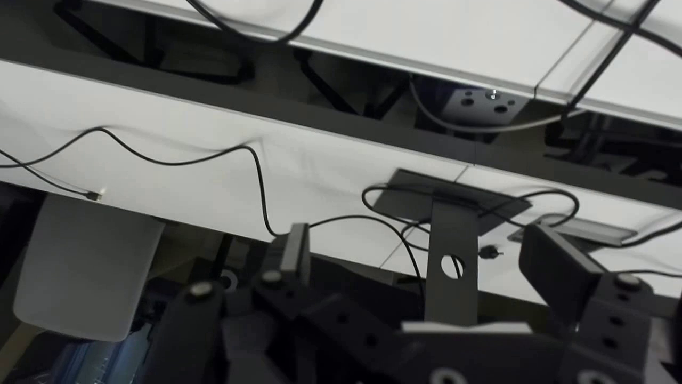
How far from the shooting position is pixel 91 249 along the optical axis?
1470 millimetres

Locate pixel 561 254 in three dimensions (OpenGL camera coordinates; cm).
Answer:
(7.6, -2.1, -13.5)

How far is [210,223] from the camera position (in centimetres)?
112.4

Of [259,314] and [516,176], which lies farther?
[516,176]

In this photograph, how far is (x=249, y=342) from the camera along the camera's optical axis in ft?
0.368

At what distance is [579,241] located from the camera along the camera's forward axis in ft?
2.405

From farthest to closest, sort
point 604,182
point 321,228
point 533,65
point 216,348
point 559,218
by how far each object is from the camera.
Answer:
1. point 321,228
2. point 559,218
3. point 604,182
4. point 533,65
5. point 216,348

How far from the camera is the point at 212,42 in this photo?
1.507m

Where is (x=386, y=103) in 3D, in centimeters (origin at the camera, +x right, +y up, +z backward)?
(17.5, 35.2, -154.1)

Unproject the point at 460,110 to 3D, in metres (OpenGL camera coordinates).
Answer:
(0.182, 0.127, -0.602)

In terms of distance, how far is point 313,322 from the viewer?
0.294 feet

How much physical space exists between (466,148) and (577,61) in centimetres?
22.1

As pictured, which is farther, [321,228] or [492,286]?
[492,286]

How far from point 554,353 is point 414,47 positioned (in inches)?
14.28

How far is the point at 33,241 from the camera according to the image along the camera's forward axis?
4.604 feet

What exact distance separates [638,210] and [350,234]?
0.582 meters

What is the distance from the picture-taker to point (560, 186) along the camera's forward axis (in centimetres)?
58.0

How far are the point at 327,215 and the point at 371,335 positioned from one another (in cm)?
80.2

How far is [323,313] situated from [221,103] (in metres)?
0.537

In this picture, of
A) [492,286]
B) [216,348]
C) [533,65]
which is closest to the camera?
[216,348]

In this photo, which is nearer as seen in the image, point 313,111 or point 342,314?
point 342,314

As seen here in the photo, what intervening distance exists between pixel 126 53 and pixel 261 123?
3.986ft

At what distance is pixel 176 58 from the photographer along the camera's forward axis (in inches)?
64.09
